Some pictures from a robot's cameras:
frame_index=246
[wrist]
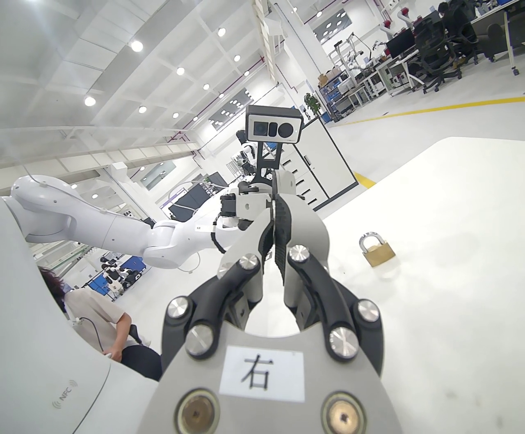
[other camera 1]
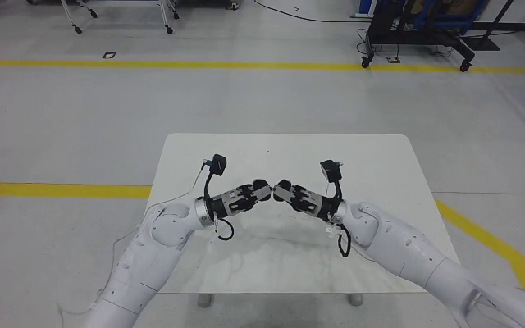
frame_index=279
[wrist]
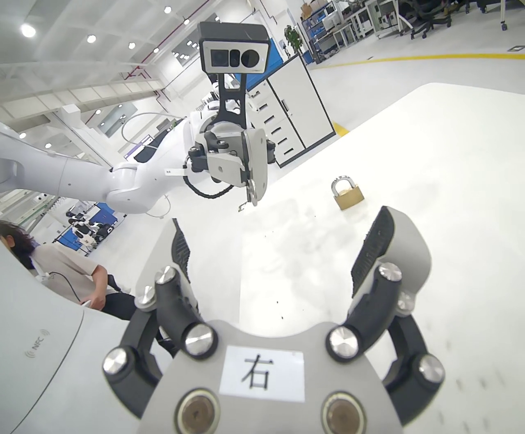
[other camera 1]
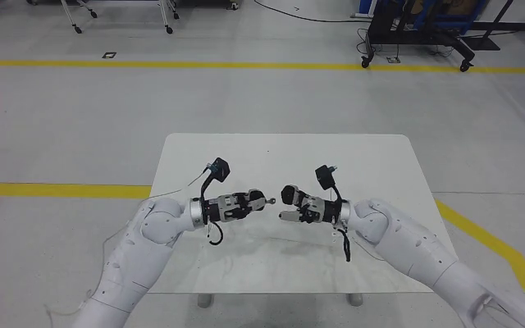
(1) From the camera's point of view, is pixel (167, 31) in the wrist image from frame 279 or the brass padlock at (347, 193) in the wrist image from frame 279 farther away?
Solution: Pixel (167, 31) in the wrist image from frame 279
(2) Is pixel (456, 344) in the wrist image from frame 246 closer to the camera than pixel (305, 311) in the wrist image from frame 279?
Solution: Yes
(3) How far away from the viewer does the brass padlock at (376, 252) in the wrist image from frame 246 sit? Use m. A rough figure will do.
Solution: 0.3 m
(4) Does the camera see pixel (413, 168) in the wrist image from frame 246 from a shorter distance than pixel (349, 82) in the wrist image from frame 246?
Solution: Yes
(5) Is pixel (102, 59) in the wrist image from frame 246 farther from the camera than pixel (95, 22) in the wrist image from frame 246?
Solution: Yes
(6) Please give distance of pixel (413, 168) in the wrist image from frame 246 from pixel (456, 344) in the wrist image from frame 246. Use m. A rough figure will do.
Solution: 0.4 m
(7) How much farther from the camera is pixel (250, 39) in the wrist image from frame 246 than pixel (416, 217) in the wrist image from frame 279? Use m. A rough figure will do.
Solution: 4.7 m
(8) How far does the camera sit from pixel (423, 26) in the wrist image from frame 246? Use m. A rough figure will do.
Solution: 3.0 m
